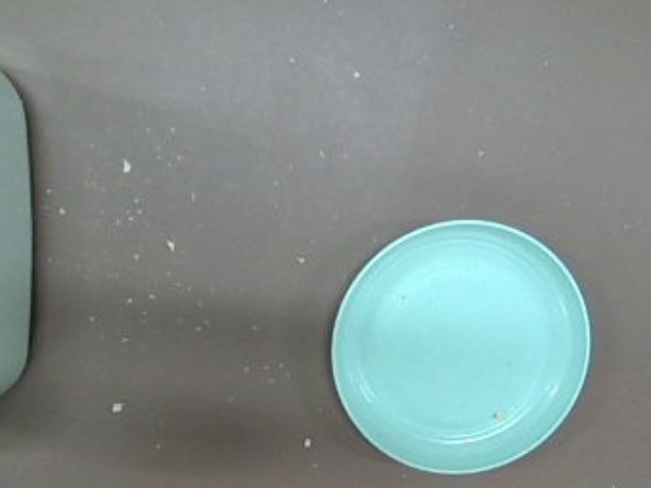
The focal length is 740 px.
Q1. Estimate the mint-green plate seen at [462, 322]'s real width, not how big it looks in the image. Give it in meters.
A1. 0.198 meters

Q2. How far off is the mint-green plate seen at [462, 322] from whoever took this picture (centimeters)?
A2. 57.4 centimeters

